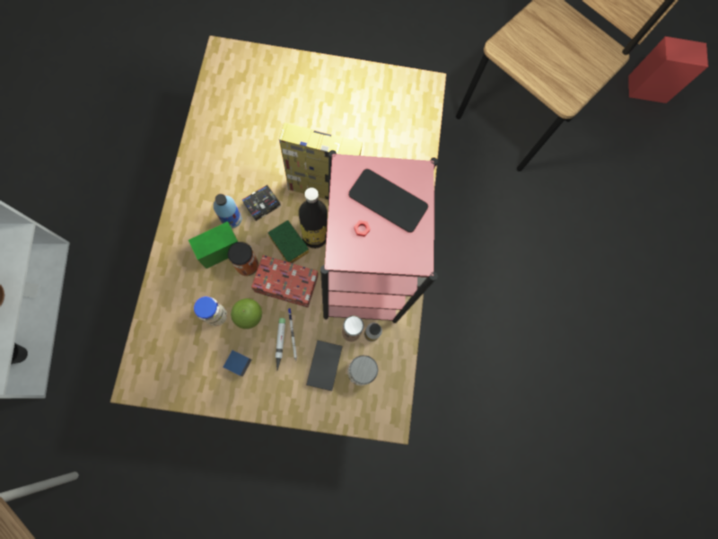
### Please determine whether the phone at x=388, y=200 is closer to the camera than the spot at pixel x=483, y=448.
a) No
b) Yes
b) Yes

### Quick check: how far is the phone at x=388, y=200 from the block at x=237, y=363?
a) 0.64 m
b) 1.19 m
a) 0.64 m

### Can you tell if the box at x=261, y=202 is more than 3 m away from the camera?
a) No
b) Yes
a) No

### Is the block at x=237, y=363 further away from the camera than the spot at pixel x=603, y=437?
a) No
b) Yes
a) No

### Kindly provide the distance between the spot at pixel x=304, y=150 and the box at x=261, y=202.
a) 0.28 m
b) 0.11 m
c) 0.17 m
a) 0.28 m

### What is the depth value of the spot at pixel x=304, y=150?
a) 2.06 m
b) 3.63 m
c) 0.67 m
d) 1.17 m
d) 1.17 m

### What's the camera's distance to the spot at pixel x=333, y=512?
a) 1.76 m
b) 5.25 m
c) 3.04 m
a) 1.76 m

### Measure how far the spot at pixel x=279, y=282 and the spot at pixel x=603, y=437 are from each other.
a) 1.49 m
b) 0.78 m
a) 1.49 m

